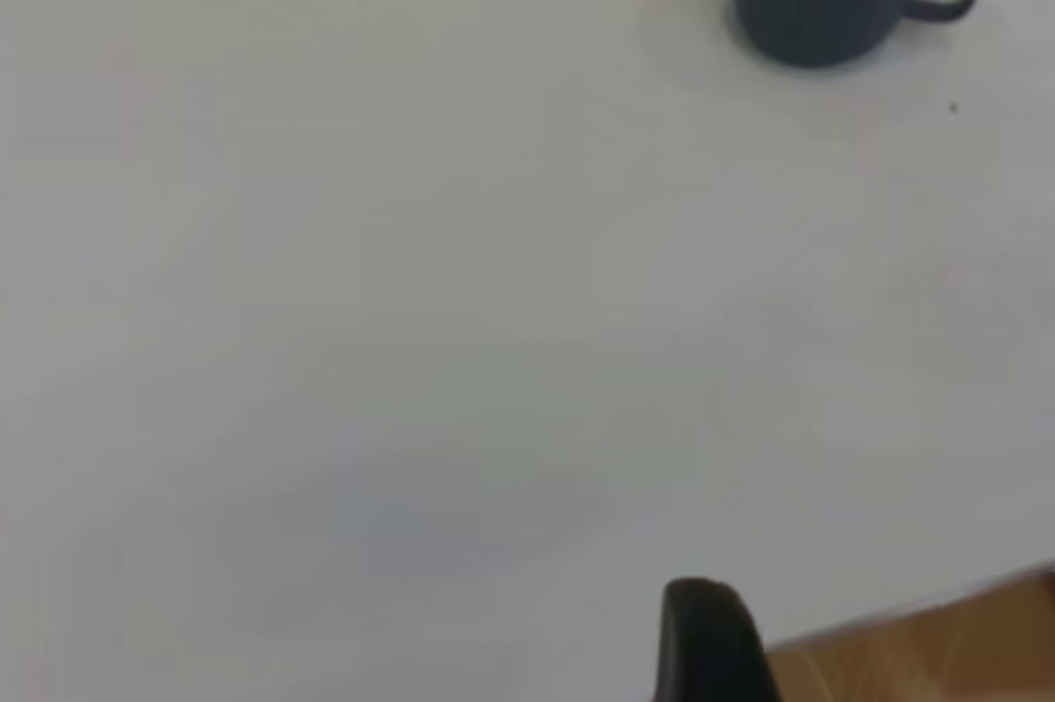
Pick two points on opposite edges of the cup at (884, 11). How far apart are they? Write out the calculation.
Real size: about 12.5 cm
Edge pixels: (735, 11), (968, 11)
Size in the image = 968 - 735 = 233 px
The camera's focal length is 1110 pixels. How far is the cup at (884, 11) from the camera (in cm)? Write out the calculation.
Depth = focal length * real size / size in the image = 1110 * 12.5 / 233 = 59.5 cm
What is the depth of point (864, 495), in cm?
49.5
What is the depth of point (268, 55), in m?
0.636
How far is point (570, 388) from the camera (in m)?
0.528
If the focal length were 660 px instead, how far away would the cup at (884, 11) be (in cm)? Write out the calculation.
Depth = focal length * real size / size in the image = 660 * 12.5 / 233 = 35.4 cm
